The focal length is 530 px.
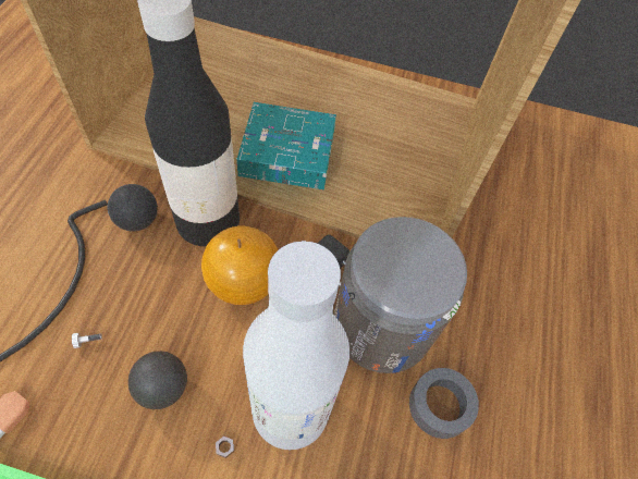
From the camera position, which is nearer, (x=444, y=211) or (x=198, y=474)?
(x=198, y=474)

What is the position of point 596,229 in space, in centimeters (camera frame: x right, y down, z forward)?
(27.6, -1.0, 52.8)

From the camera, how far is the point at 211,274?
420mm

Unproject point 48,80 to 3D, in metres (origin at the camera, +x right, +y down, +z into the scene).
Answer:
(-0.298, -0.176, 0.581)

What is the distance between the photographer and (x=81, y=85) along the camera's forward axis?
0.484 metres

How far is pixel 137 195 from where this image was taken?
0.461 metres

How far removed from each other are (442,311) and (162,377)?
20.3 centimetres

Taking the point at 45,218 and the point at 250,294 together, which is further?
the point at 45,218

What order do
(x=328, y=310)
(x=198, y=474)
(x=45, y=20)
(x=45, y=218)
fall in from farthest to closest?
(x=45, y=218), (x=45, y=20), (x=198, y=474), (x=328, y=310)

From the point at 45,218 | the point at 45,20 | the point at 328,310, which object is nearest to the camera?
the point at 328,310

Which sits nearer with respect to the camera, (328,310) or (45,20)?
(328,310)

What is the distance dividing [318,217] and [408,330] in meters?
0.181

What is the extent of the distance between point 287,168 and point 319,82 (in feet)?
0.501

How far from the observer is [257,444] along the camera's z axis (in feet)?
1.316

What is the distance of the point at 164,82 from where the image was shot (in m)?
0.339

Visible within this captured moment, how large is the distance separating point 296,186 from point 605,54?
5.989 ft

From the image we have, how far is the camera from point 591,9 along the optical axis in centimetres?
202.6

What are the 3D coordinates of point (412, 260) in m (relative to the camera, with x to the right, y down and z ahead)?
(0.064, 0.014, 0.363)

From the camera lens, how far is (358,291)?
357mm

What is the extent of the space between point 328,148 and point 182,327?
215 mm

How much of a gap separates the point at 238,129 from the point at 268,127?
0.156 feet

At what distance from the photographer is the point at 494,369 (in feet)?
1.459

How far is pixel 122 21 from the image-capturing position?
0.512m
